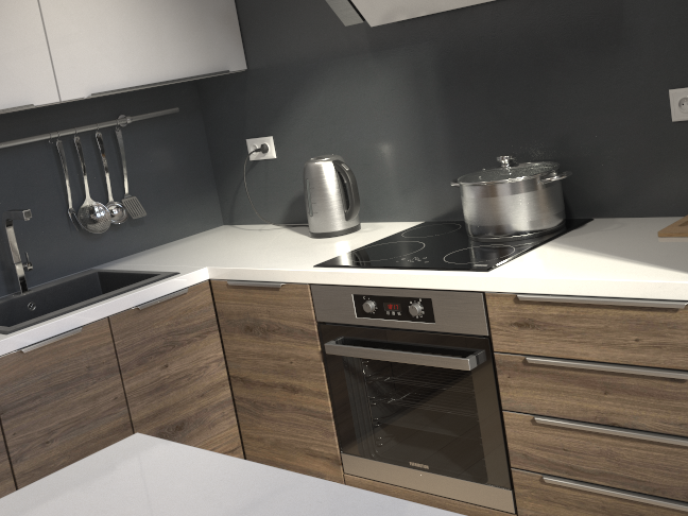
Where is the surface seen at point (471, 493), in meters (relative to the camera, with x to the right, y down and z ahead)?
(0.34, 0.62, 2.54)

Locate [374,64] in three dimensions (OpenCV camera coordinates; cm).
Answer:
(10, -64, 313)

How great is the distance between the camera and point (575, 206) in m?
2.79

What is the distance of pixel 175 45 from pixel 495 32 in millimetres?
1141

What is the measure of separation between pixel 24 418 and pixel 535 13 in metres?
1.83

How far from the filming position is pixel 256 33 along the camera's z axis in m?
3.45

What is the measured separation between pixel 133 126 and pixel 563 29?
5.43 ft

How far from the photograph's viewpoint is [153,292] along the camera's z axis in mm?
2875

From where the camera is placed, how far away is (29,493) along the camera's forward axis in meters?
1.45

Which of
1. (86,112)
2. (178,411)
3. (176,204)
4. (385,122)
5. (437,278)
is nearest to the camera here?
(437,278)

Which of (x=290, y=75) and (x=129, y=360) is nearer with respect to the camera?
(x=129, y=360)

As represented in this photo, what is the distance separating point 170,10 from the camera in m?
3.25

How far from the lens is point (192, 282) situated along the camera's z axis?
2987mm

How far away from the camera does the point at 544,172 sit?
8.48 feet

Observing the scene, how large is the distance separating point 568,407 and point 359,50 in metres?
1.46

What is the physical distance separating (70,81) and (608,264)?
69.3 inches

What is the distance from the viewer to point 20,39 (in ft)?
9.28

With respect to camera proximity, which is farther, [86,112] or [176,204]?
[176,204]

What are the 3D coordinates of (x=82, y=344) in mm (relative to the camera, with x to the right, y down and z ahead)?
(-758, 251, 2689)

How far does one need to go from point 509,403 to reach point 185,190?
1.81 m

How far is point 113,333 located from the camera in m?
2.77

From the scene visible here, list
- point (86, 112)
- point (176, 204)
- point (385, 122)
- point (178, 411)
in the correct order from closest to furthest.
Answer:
point (178, 411)
point (385, 122)
point (86, 112)
point (176, 204)

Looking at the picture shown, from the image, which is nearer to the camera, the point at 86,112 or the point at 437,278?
the point at 437,278
